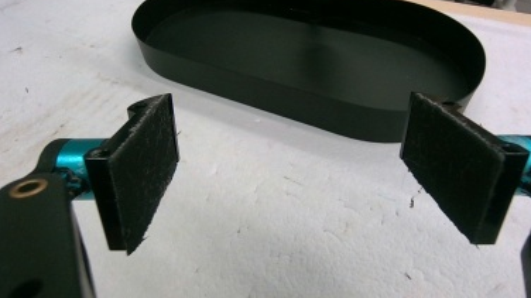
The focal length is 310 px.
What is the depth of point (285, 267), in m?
0.149
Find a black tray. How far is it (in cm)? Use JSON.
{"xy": [331, 69], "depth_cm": 26.1}
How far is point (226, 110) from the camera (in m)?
0.230
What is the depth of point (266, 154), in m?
0.200
